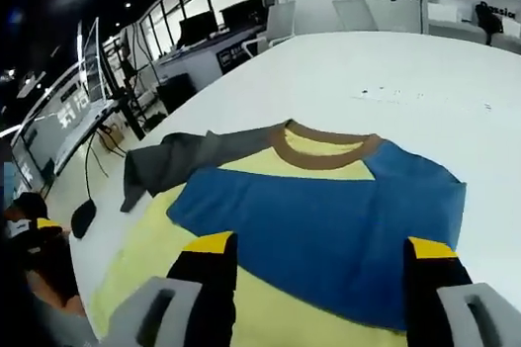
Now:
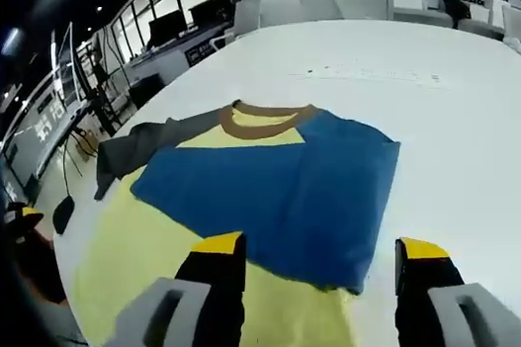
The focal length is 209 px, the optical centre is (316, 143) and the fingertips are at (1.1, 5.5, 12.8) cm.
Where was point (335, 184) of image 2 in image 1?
[409, 229]
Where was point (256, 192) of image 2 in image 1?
[324, 233]
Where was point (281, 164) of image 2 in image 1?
[349, 203]
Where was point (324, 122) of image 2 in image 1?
[391, 156]
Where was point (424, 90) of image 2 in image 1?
[477, 119]
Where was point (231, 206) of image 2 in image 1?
[295, 246]
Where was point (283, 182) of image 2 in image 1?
[352, 224]
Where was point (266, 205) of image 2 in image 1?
[336, 249]
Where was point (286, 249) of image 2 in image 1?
[360, 296]
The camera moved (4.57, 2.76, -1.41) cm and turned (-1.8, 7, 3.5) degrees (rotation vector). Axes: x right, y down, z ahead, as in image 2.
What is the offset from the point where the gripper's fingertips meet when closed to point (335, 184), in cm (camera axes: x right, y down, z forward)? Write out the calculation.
Same point in image 1: (409, 229)
Lens distortion: too large to triangulate
Depth by eye ≈ 17.6 cm
Right of the camera = (x - centre x) · depth / focal length = (335 - 316) · 17.6 / 209 = 1.6 cm
Down from the camera = (y - centre y) · depth / focal length = (184 - 143) · 17.6 / 209 = 3.5 cm
Offset = (right, down, depth) - fingertips = (1.6, 3.5, 17.6) - (1.1, 5.5, 12.8) = (0.5, -2.0, 4.8) cm
Between the fingers? no
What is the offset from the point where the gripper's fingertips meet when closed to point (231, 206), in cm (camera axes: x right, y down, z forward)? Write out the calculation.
Same point in image 1: (295, 246)
Lens distortion: too large to triangulate
Depth by eye ≈ 17.1 cm
Right of the camera ≈ -7.6 cm
Down from the camera ≈ 5.6 cm
Offset = (right, down, depth) - fingertips = (-7.6, 5.6, 17.1) - (1.1, 5.5, 12.8) = (-8.7, 0.1, 4.3) cm
Between the fingers? no
